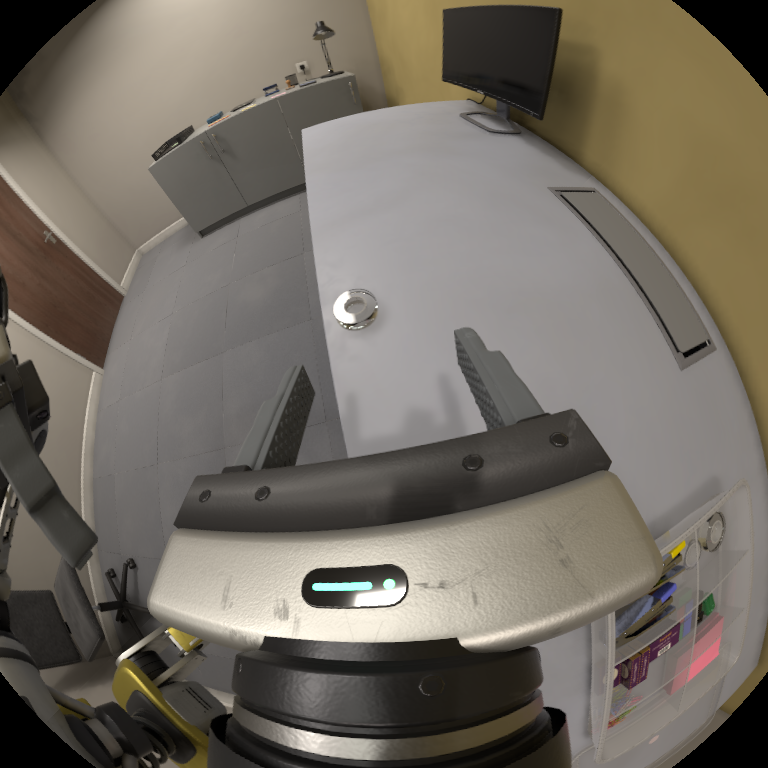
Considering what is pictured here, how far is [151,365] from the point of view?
55.37 inches

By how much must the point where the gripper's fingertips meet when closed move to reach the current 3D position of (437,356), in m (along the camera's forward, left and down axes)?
(0.152, -0.059, -0.018)

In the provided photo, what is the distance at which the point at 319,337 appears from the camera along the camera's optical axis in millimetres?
1247

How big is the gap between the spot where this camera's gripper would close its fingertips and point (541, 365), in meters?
0.22

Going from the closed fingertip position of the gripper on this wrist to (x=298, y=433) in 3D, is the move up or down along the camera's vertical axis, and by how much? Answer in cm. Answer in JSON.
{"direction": "down", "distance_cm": 3.4}

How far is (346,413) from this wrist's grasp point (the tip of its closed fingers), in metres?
0.15

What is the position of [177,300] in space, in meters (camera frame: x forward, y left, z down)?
(1.581, 1.422, -0.575)

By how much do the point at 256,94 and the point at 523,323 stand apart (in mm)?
2528

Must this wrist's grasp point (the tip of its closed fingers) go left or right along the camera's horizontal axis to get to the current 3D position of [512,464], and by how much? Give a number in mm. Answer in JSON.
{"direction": "right", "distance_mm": 29}

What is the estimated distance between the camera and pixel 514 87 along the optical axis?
353 mm

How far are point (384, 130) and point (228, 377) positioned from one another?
1208mm

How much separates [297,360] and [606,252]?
115.8 centimetres

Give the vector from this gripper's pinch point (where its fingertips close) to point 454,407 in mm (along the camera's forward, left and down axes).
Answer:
(129, -72, 35)

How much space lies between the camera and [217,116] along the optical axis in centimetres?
115.7

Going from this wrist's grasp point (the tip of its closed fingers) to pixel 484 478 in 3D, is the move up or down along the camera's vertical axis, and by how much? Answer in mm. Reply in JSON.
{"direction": "down", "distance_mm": 30}

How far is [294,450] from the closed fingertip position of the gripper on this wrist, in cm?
6.4

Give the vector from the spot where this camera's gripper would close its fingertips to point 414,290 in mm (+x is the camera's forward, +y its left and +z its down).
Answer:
(189, -39, -104)

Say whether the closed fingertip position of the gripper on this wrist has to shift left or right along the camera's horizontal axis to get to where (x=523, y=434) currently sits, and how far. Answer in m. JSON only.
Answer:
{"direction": "right", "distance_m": 0.034}

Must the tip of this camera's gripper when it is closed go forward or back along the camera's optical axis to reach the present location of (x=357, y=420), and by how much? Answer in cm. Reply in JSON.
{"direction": "forward", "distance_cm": 14.0}

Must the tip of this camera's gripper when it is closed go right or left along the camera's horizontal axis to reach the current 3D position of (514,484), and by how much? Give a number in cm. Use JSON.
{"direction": "right", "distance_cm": 2.7}
